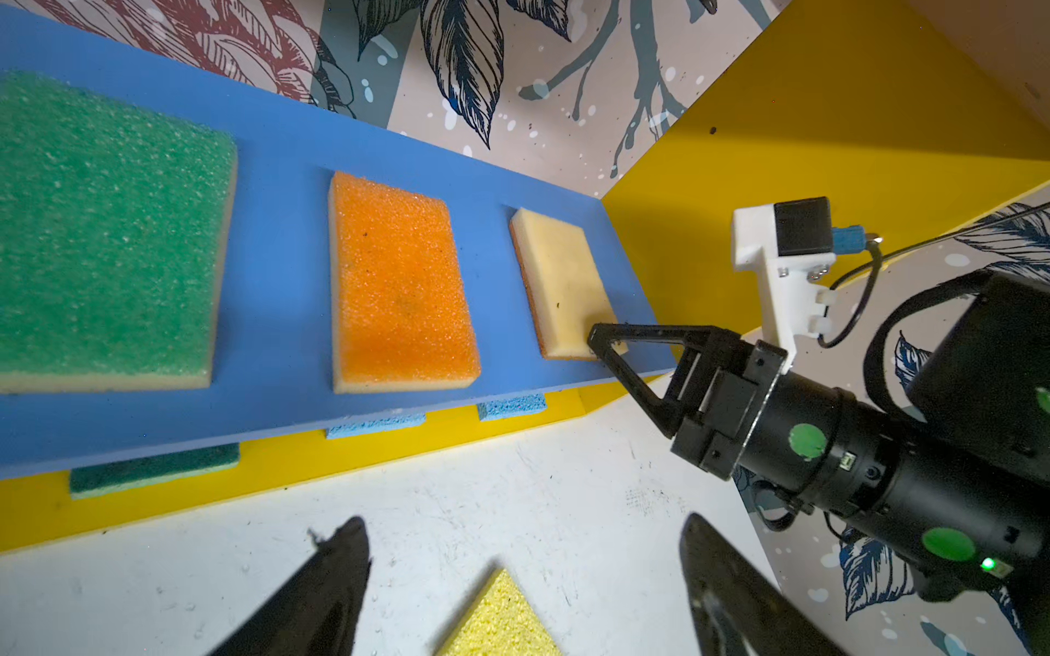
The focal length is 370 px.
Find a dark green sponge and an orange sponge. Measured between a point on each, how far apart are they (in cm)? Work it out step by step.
Dark green sponge: at (153, 469), depth ≈ 20.5 cm
Orange sponge: at (398, 285), depth ≈ 19.3 cm
Difference across the image ≈ 17.0 cm
Depth difference = 20.5 - 19.3 = 1.2 cm
Straight-line distance = sqrt(difference across the image^2 + depth difference^2) = sqrt(17.0^2 + 1.2^2) = 17.0 cm
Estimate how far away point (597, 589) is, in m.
0.362
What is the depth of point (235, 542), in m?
0.232
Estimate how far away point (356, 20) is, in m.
0.380
